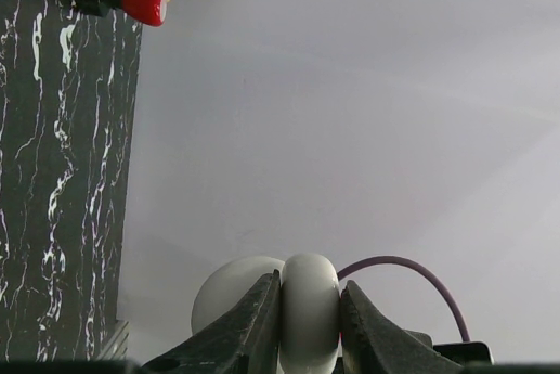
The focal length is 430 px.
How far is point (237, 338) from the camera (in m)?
0.089
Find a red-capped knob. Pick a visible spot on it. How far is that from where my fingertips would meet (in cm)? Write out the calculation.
Where the fingertips would meet: pixel (309, 284), depth: about 14.9 cm
Red-capped knob: pixel (143, 2), depth: about 39.9 cm
Ahead = object depth - fingertip depth = 39.9 - 14.9 = 25.0 cm
Right of the fingertips: about -16.1 cm
Down from the fingertips: about -23.5 cm
Distance = sqrt(ahead^2 + right^2 + down^2) = sqrt(25.0^2 + (-16.1)^2 + (-23.5)^2) = 37.9 cm
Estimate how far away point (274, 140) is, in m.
0.698
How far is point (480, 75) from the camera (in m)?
0.711
